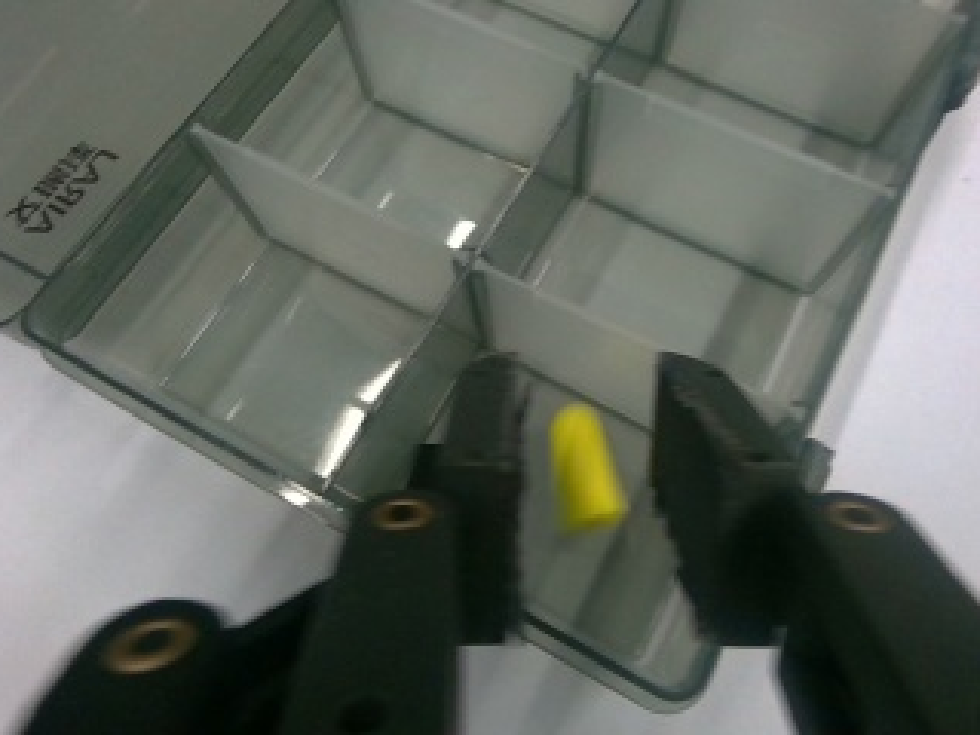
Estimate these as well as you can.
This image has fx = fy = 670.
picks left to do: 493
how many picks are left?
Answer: There are 493 picks left.
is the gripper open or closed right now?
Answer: The gripper is open.
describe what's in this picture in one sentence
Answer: A black two-finger gripper is positioned over a translucent compartment box on a white surface, with a small yellow cylindrical piece between its fingers.
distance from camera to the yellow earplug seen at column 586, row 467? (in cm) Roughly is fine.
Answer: Roughly 13 centimetres from the viewpoint.
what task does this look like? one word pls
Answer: Sorting
